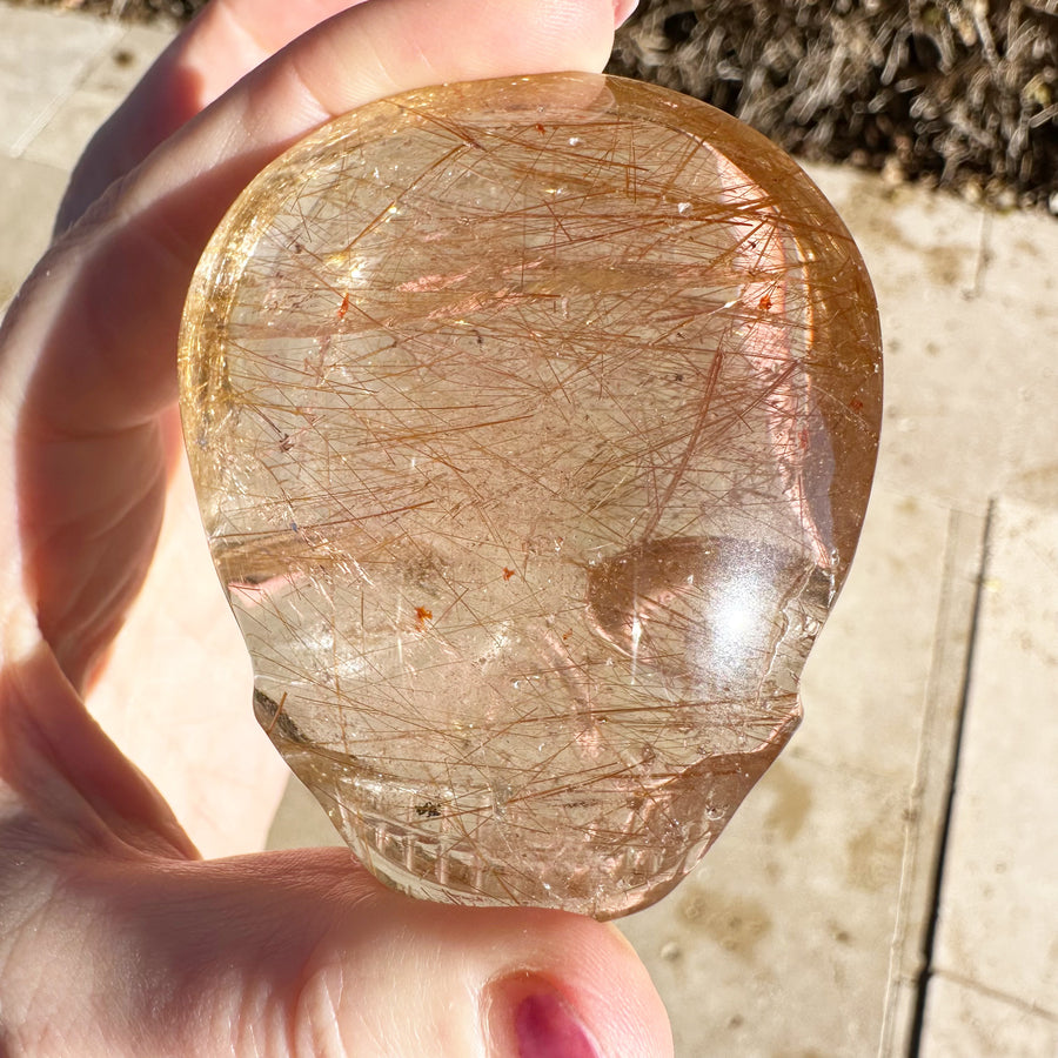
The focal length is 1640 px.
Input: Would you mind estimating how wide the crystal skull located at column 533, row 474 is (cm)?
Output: around 5.8 centimeters
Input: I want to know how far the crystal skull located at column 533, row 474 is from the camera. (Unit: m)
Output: around 0.137 meters
